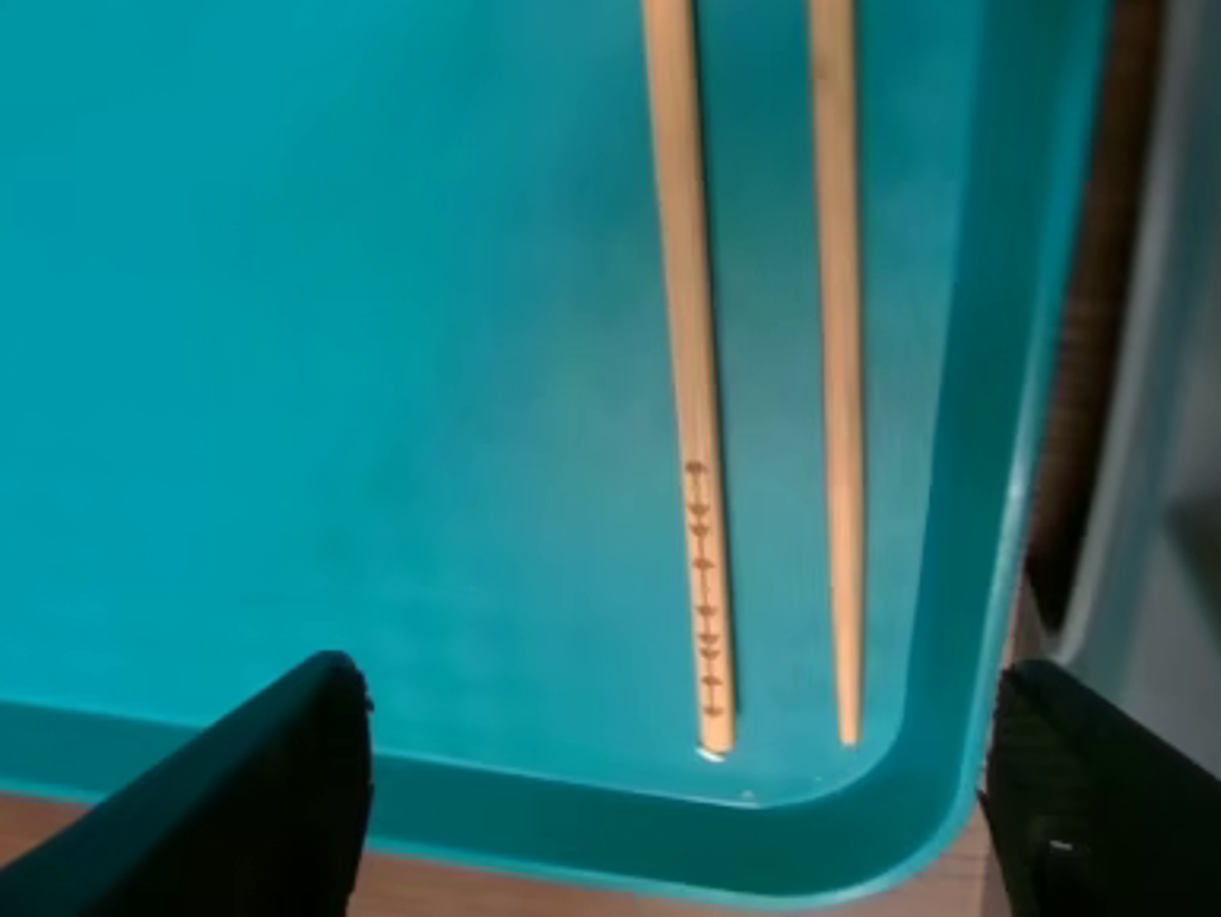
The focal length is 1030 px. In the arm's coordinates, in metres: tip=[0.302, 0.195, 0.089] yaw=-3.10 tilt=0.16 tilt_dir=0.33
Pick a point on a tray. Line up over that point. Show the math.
Tray: at (182, 39)
Where the gripper would land: (758, 309)
Gap right in the picture ≈ -0.097 m
Gap up in the picture ≈ 0.041 m
Picture right, in the arm's axes = (cos(yaw), sin(yaw)) = (cos(-3.10), sin(-3.10)) = (-0.999, -0.042)
Picture up, in the arm's axes = (-sin(yaw), cos(yaw)) = (0.042, -0.999)
Move = gap right × picture right + gap up × picture up = -0.097 × (-0.999, -0.042) + 0.041 × (0.042, -0.999) = (0.099, -0.037) m
Target = tip + move = (0.302, 0.195) + (0.099, -0.037) = (0.401, 0.158) m
Distance to move = √(0.099² + (-0.037)²) = 0.106 m
Lined up before the move (within 0.02 m)? 0.106 ≥ 0.02, so no
